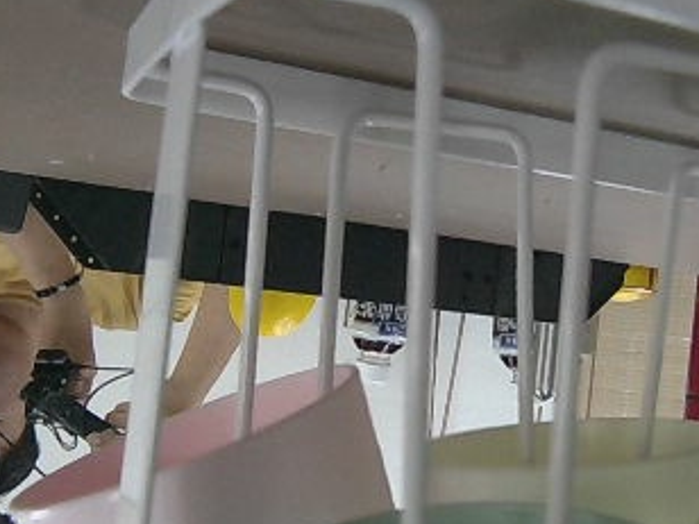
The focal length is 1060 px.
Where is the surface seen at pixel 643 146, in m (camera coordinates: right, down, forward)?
(0.076, -0.030, 0.269)

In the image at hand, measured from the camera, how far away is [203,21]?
0.16 meters

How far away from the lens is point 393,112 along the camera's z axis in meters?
0.25

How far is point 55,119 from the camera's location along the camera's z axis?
0.36 meters

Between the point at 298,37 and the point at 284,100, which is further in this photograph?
the point at 284,100

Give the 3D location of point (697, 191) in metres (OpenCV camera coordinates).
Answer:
(0.093, -0.019, 0.277)

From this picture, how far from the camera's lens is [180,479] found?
18.9 cm

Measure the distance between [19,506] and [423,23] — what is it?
12.4 cm

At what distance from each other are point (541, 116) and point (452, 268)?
39.5 centimetres

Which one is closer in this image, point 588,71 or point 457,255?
point 588,71

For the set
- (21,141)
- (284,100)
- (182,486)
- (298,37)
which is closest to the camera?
(182,486)

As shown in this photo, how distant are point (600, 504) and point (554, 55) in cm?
8.7

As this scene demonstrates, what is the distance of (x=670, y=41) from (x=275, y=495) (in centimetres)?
10.8

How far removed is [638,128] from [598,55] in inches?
3.15

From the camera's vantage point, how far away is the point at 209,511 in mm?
190

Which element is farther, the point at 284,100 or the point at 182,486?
the point at 284,100

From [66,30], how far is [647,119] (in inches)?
5.26

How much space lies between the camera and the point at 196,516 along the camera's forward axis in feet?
0.62

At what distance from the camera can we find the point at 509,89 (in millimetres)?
234

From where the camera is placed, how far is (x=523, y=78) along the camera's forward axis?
8.78 inches

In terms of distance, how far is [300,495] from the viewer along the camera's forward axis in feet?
0.65

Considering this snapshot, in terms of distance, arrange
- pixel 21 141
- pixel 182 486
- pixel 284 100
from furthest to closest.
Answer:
1. pixel 21 141
2. pixel 284 100
3. pixel 182 486

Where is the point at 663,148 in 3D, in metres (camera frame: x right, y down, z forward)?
(0.082, -0.030, 0.271)
